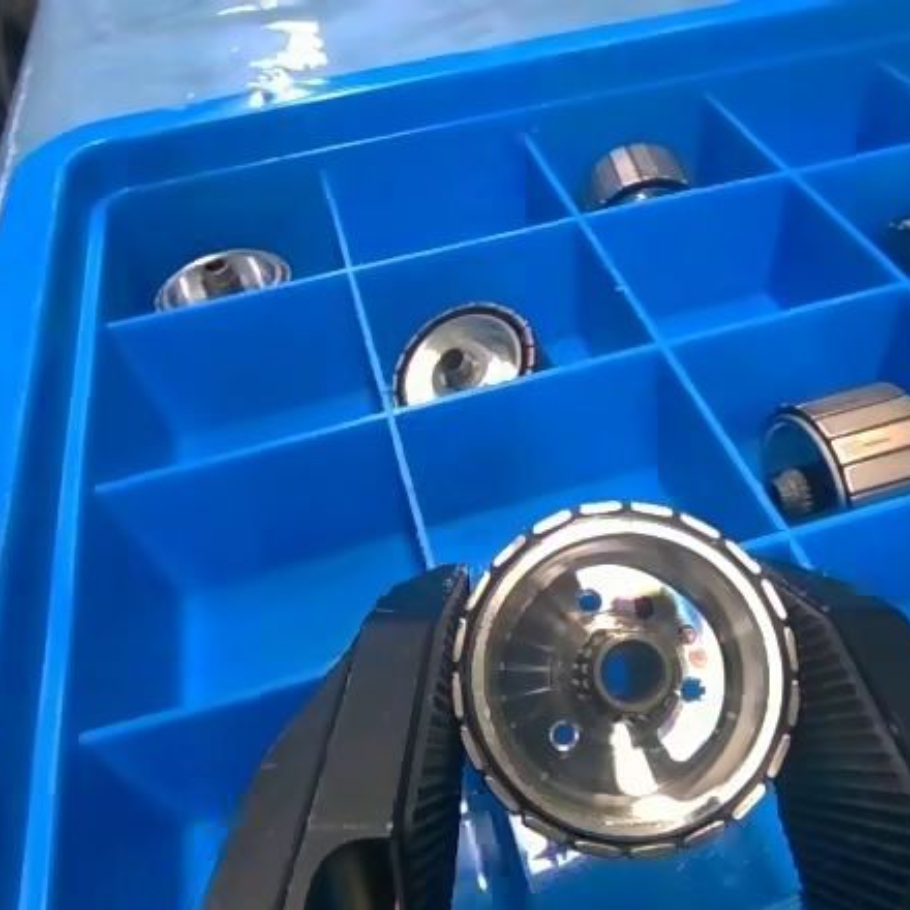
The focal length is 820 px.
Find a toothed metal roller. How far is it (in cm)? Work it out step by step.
Pixel: (623, 687)
Opposite edges: (626, 505), (626, 853)
Span in pixels = 853 - 505 = 348 px
Physical span ≈ 3.5 cm
Distance = focal length * physical span / span in pixels = 820 * 3.5 / 348 = 8.2 cm
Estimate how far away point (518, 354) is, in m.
0.172
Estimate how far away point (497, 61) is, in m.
0.198
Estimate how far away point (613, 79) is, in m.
0.208
